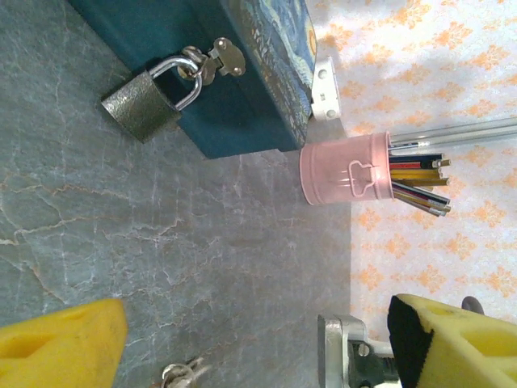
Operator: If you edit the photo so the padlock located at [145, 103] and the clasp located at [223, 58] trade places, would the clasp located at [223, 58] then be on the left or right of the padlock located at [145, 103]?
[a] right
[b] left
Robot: [b]
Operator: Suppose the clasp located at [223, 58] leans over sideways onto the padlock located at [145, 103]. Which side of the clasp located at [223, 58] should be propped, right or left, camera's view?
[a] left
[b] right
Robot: [a]
